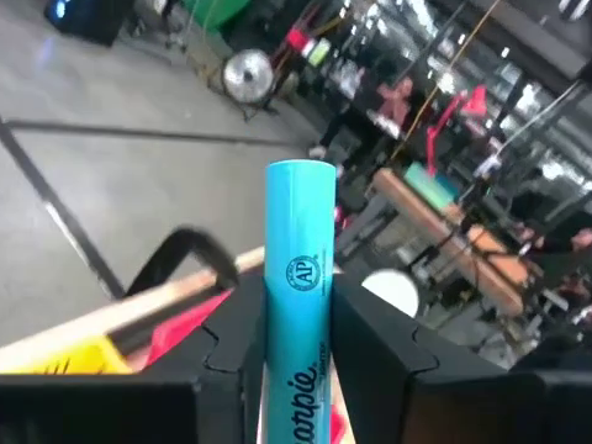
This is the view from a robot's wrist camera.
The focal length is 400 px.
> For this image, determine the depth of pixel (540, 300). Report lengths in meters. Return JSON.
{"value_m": 1.688}
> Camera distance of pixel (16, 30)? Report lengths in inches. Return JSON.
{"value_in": 89.8}
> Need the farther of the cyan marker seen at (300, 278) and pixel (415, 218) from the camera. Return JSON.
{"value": "pixel (415, 218)"}
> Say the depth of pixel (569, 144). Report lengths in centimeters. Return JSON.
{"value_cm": 396.9}
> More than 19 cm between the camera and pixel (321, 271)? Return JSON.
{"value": false}
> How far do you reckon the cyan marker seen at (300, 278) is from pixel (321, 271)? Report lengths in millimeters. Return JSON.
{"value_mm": 5}
